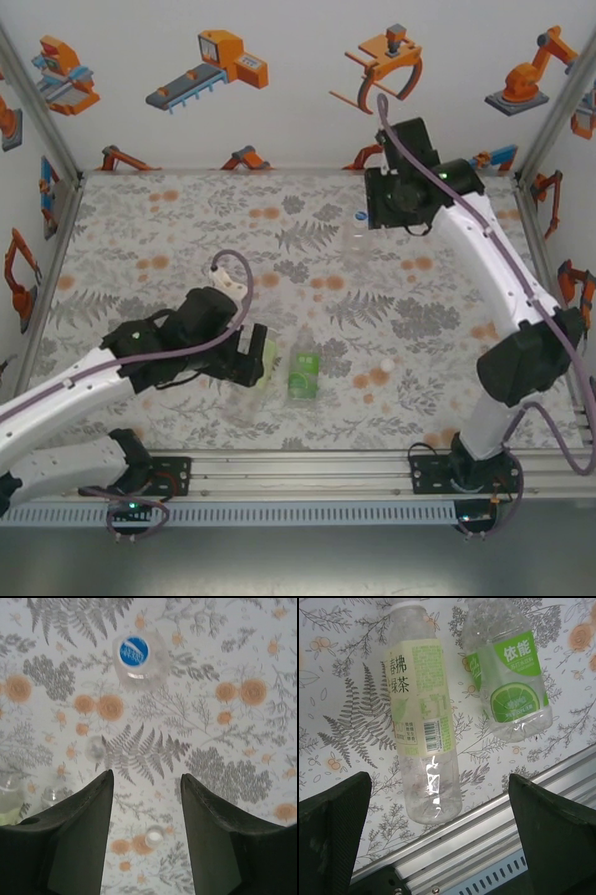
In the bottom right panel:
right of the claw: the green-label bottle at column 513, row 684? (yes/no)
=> yes
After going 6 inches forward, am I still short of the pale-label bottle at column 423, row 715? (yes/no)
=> no
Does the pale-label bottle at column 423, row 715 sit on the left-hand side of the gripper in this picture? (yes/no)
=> yes
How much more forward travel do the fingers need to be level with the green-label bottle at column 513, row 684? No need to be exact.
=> In the pointing direction, the distance still to close between the jaws and the green-label bottle at column 513, row 684 is 11 centimeters.
